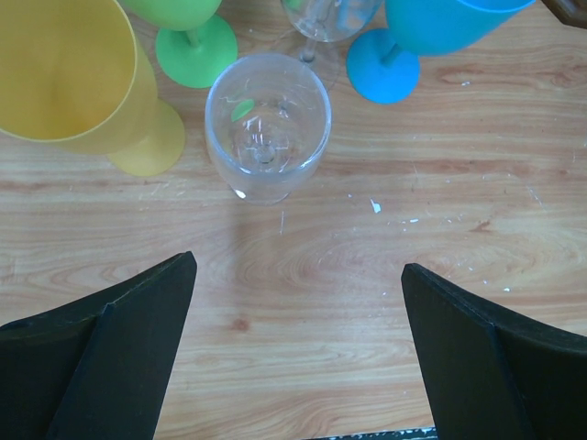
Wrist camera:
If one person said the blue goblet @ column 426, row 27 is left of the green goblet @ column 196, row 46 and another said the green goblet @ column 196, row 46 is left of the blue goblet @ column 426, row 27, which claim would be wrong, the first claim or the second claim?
The first claim
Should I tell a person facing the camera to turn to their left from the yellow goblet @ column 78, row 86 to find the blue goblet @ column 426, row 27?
Yes
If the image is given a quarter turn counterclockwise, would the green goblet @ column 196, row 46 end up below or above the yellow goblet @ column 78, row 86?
Above
